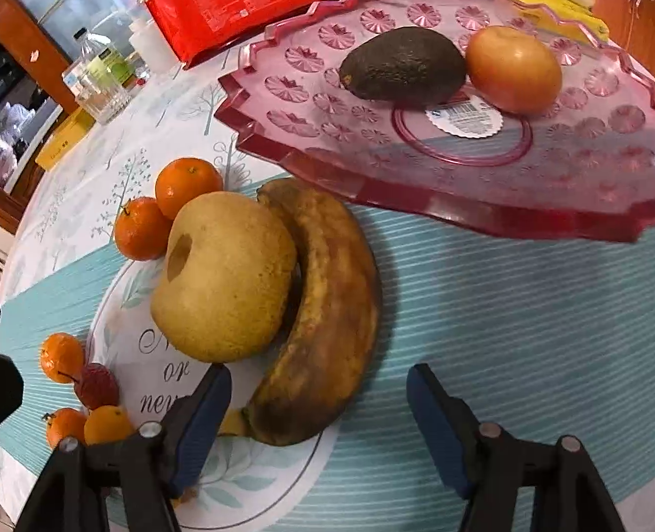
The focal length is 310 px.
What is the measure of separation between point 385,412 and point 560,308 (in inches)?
3.81

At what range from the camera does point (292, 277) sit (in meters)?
0.116

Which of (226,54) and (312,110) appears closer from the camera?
(312,110)

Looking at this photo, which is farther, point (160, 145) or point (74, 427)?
point (160, 145)

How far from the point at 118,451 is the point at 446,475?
90 millimetres

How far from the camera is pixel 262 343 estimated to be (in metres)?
0.110

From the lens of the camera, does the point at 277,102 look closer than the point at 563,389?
No

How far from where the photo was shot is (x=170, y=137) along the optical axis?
27.1 cm

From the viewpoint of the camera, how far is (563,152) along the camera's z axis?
0.134 meters

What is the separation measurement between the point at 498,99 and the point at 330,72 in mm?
117

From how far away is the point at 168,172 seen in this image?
0.170 m

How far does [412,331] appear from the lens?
13.0cm

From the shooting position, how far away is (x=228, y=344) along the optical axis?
10.3 cm

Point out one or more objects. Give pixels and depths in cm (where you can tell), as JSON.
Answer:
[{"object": "red-yellow apple", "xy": [512, 68], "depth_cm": 12.5}, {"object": "pink glass fruit dish", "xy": [618, 193]}, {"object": "dark avocado", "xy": [402, 66], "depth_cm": 14.9}, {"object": "big yellow pear", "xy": [223, 278], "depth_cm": 10.0}, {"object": "brown overripe banana", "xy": [323, 312], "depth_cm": 11.2}]

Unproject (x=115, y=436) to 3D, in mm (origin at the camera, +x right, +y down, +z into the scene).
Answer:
(-120, 94, 121)

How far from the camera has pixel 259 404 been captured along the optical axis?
0.360ft

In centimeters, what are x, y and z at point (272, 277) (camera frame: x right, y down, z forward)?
(-1.9, 0.4, 10.6)

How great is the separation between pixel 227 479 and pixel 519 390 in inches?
5.66
